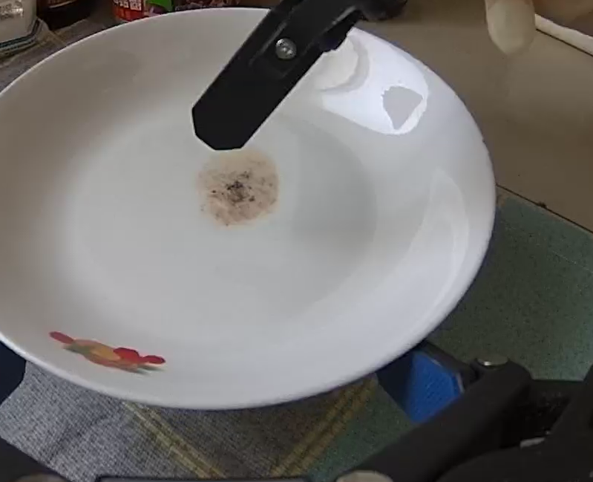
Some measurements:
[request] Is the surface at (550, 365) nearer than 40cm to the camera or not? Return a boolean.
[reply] true
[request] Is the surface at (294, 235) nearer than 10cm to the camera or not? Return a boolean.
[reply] false
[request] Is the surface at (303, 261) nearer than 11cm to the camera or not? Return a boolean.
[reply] false
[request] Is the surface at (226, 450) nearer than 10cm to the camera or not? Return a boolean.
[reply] false
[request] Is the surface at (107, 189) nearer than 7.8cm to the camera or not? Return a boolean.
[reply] false
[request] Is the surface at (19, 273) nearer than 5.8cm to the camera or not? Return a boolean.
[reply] false
